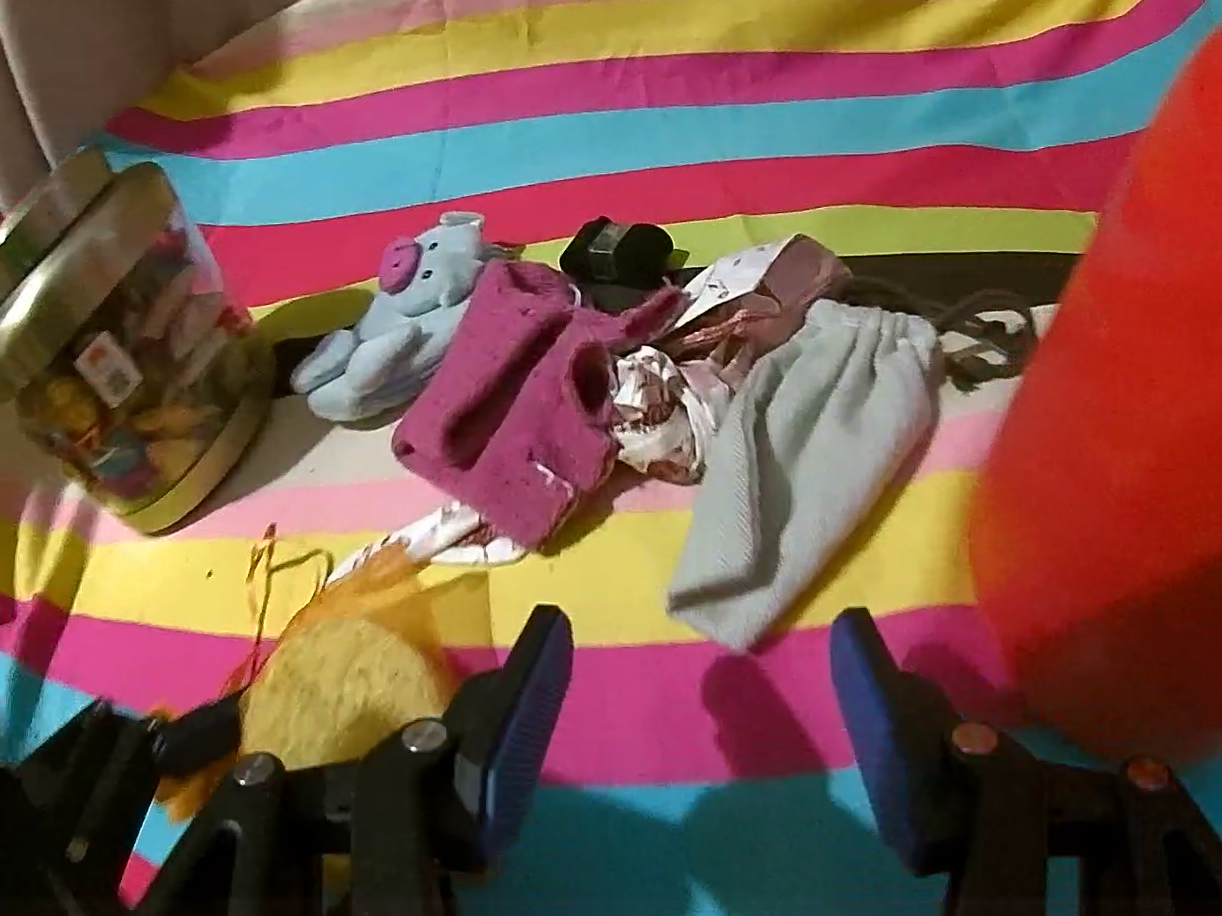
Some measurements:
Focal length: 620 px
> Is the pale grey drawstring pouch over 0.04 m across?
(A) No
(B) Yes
(B) Yes
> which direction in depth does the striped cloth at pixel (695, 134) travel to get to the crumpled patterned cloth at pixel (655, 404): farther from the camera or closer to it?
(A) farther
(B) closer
(B) closer
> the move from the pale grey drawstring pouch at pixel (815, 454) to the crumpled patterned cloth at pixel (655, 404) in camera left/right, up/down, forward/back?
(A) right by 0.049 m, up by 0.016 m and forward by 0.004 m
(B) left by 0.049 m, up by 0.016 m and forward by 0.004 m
(B) left by 0.049 m, up by 0.016 m and forward by 0.004 m
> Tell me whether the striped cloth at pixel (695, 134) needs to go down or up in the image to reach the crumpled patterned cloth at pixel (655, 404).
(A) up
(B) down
(B) down
